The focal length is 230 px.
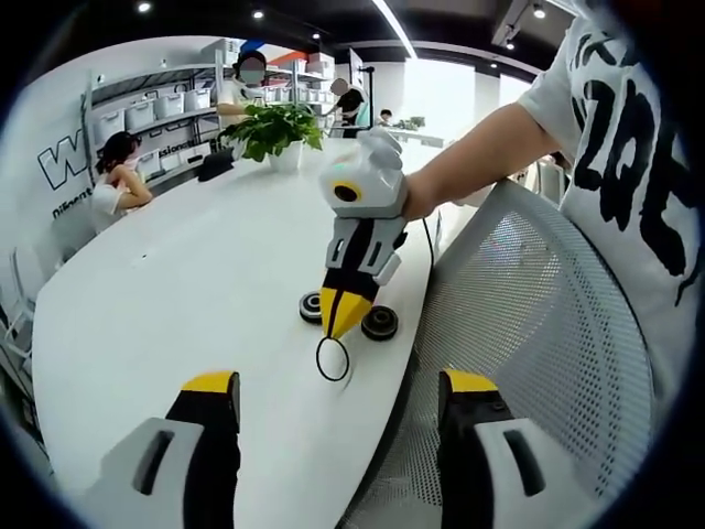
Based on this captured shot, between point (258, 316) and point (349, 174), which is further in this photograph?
point (258, 316)

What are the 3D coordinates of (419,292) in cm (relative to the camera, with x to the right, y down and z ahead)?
(10.0, 3.5, 32.2)

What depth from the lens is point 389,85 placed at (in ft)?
12.04

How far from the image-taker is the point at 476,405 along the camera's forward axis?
69 mm

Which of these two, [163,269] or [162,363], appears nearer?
[162,363]

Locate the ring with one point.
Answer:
[322, 359]

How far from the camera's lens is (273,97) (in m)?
2.53

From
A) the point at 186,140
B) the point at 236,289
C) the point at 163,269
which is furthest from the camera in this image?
the point at 186,140

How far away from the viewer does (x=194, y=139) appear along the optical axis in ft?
6.84

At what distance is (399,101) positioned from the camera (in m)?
3.78

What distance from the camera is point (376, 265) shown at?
21.6 cm

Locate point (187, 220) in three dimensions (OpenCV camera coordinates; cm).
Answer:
(-46.9, -13.8, 55.2)

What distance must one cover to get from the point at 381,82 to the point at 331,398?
5333 mm

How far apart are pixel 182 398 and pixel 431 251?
0.41 m

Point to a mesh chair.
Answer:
(529, 330)

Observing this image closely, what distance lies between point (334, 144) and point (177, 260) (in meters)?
1.38

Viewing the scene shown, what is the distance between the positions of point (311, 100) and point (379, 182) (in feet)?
13.64

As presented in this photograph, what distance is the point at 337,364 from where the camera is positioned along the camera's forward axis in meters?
0.24

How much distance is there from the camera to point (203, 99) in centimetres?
153.4
